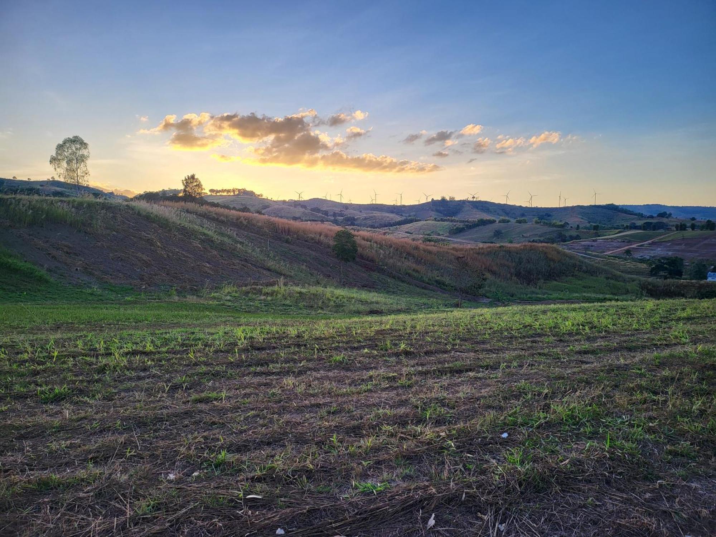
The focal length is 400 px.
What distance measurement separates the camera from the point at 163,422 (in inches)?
183

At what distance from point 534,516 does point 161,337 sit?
8629 mm

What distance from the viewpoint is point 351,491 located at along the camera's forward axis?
3406 mm

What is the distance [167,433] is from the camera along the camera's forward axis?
4398 millimetres

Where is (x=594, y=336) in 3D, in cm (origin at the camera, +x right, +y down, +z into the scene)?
(543, 157, 914)

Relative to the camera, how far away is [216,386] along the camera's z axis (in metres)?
5.93

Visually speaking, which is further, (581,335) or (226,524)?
(581,335)

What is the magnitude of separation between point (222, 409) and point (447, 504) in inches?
119

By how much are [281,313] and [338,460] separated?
15.5 meters

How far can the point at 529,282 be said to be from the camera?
48.9 meters

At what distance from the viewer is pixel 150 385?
5902mm

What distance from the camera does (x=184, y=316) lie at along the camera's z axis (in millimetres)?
15203

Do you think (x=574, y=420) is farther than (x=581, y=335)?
No

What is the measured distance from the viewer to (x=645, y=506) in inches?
127

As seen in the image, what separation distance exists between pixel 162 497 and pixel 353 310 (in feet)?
58.3

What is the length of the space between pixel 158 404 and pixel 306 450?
236cm

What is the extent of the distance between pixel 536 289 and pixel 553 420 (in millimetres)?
44131

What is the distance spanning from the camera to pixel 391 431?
4.38 m

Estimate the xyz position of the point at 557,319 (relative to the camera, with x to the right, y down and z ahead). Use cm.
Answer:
(577, 149, 1152)

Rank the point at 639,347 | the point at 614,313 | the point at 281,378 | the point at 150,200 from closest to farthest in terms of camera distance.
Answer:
the point at 281,378, the point at 639,347, the point at 614,313, the point at 150,200

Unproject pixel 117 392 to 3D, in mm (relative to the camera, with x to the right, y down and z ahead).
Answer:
(-3400, 1749, 5625)

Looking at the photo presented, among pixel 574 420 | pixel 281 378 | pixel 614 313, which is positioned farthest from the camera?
pixel 614 313

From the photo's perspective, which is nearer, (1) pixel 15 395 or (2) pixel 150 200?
(1) pixel 15 395
